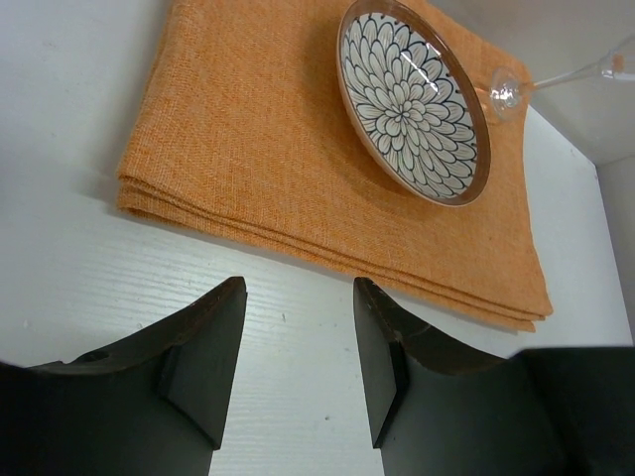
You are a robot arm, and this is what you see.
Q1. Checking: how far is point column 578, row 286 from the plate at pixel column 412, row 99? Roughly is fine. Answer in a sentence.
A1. The distance is about 0.40 m.

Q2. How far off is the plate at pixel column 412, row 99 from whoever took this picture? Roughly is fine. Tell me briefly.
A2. Looks like 0.39 m.

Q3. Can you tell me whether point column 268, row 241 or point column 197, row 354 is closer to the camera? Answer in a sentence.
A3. I'd say point column 197, row 354.

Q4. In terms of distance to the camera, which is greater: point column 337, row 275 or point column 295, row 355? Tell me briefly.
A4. Point column 337, row 275.

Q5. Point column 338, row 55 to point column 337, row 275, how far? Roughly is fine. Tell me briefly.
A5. Just about 0.17 m.

